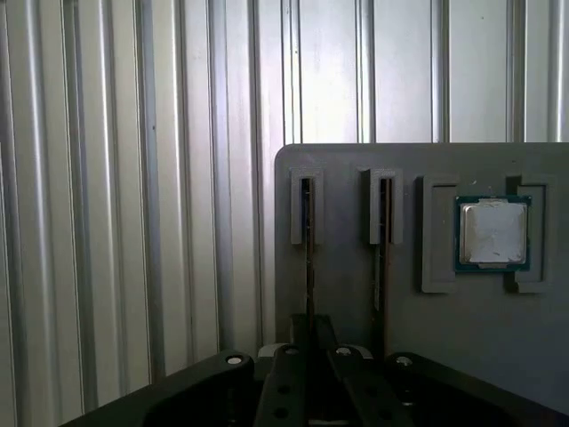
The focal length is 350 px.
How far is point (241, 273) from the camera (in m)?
0.191
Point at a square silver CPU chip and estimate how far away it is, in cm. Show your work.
Position in the image: (492, 231)
Edges: (492, 198), (492, 268)
Span in pixels = 268 − 198 = 70 px
Actual span ≈ 3.4 cm
Distance from the camera = focal length × actual span / span in pixels = 350 × 3.4 / 70 = 17.0 cm
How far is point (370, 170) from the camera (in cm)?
16.1
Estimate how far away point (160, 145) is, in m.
0.189
